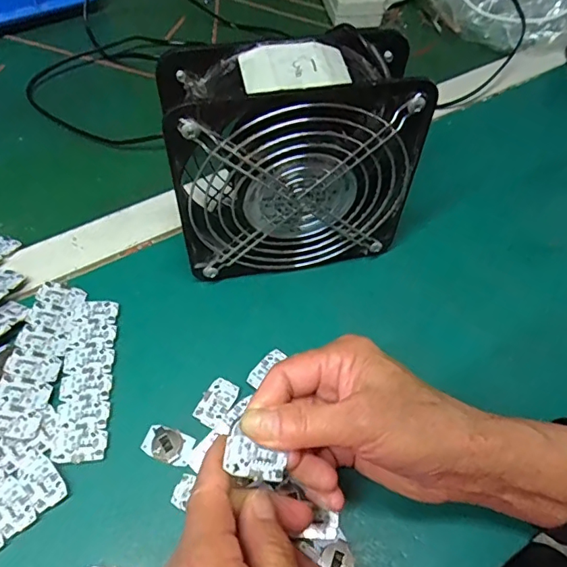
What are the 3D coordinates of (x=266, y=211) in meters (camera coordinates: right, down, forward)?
(-0.010, -0.045, 0.314)

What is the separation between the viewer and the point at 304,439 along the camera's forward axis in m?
0.229

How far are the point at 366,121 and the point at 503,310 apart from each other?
17.9cm

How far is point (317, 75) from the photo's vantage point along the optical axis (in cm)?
25.8

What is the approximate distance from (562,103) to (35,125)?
0.510m

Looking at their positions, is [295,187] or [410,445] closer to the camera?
[410,445]

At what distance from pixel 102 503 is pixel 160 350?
0.314 ft

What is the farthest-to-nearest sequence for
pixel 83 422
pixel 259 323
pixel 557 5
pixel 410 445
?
1. pixel 557 5
2. pixel 259 323
3. pixel 83 422
4. pixel 410 445

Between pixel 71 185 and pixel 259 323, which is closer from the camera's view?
pixel 259 323

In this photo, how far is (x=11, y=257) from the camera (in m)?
0.365

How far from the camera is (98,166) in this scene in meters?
0.437

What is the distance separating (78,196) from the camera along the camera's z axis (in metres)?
0.419

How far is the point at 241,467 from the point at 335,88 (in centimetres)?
19.0

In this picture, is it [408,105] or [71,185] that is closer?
[408,105]

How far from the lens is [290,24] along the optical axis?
0.604m

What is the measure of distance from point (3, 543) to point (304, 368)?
0.594ft

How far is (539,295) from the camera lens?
366 mm

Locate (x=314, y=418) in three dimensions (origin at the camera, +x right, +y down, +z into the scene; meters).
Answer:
(0.014, 0.061, 0.228)

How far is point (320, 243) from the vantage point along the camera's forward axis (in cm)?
34.9

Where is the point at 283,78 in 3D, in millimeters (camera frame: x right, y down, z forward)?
(0, -105, 257)

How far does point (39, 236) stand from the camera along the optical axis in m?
0.390

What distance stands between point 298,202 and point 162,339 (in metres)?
0.128

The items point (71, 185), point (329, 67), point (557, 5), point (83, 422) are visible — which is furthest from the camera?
point (557, 5)
